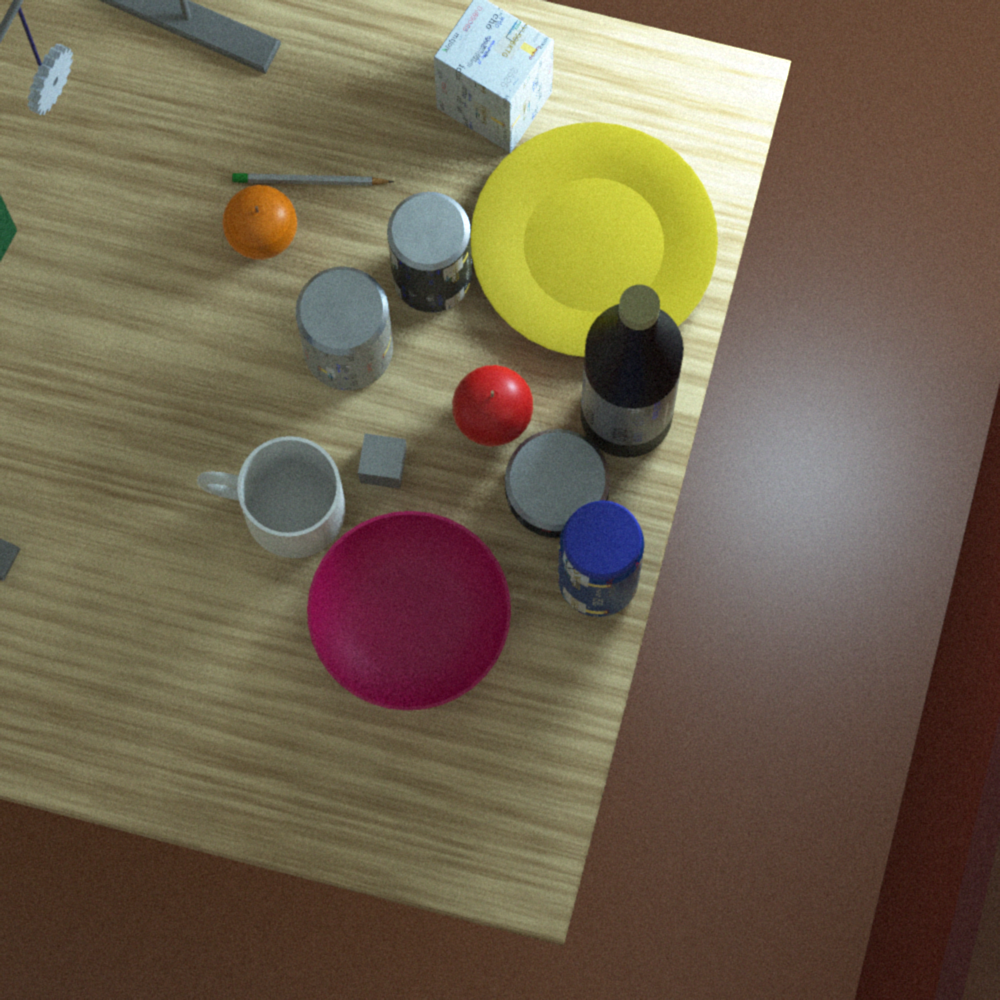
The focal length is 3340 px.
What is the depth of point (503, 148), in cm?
279.5
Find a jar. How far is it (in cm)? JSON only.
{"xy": [600, 558], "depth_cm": 256.4}
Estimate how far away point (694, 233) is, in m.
2.763
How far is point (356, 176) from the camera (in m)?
2.786
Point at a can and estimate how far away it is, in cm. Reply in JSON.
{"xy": [344, 328], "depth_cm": 264.4}
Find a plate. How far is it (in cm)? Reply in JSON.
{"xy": [590, 231], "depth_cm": 277.4}
